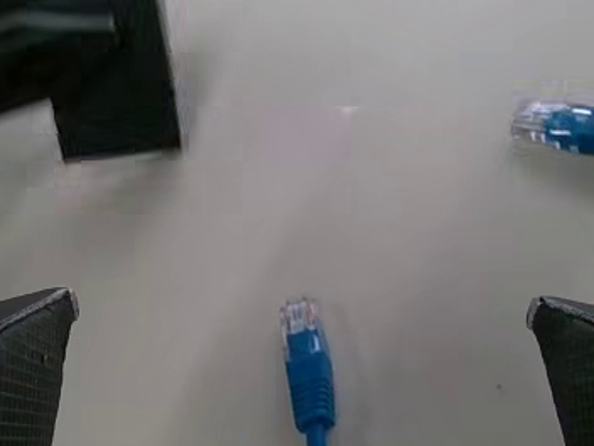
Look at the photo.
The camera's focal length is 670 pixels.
Find the depth of the surface at <216, 257>.
1. 21.4 cm
2. 11.4 cm
1. 21.4 cm
Where along the depth axis is the surface at <496, 157>, counting from the camera?
1. 20.6 cm
2. 30.3 cm
1. 20.6 cm
Is the surface at <255, 352> out past 10 cm from the camera?
1. No
2. Yes
2. Yes
From the camera, how far is the surface at <274, 266>?
1. 35.5 cm
2. 20.6 cm
2. 20.6 cm
